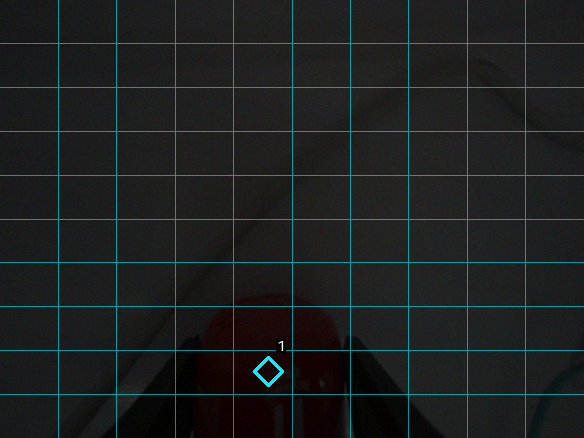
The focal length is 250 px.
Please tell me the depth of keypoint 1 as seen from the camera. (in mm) Roughly 69 millimeters.
